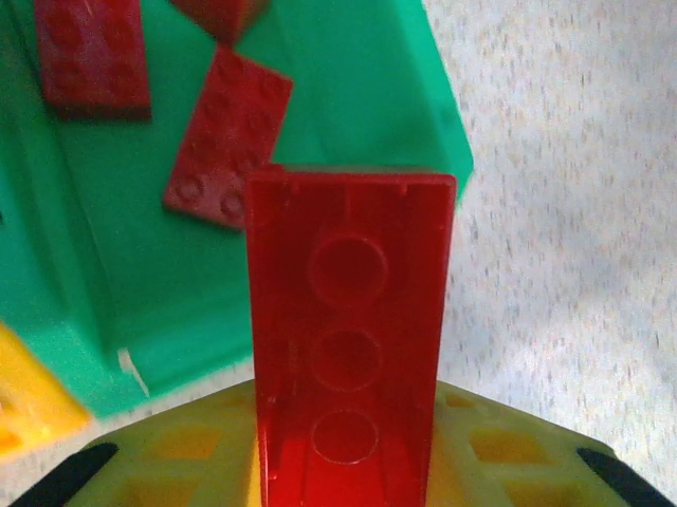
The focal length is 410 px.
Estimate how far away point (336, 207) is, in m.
0.065
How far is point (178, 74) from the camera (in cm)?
16.5
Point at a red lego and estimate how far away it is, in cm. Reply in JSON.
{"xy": [349, 248], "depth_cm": 6.7}
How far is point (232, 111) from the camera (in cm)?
15.0
